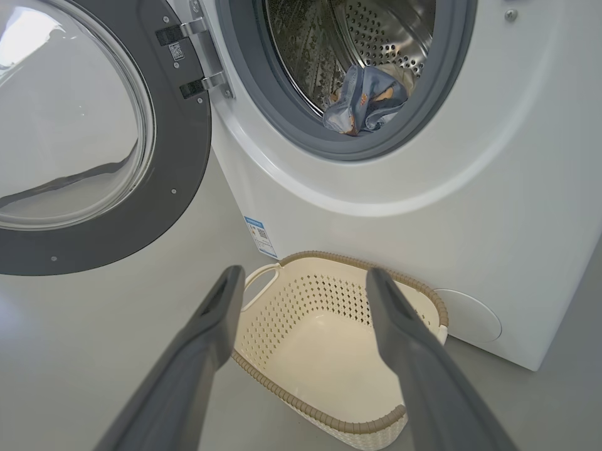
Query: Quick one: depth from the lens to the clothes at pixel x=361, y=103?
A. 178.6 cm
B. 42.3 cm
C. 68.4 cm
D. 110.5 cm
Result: B
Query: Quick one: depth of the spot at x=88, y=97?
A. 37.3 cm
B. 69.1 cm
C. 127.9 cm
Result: A
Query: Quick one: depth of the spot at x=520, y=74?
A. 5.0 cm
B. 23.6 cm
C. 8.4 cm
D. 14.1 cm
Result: B
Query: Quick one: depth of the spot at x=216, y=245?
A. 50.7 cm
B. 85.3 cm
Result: B
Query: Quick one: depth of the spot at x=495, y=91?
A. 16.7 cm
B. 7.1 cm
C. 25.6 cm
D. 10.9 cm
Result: C
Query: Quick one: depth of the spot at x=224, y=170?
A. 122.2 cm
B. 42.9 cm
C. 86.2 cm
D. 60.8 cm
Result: D
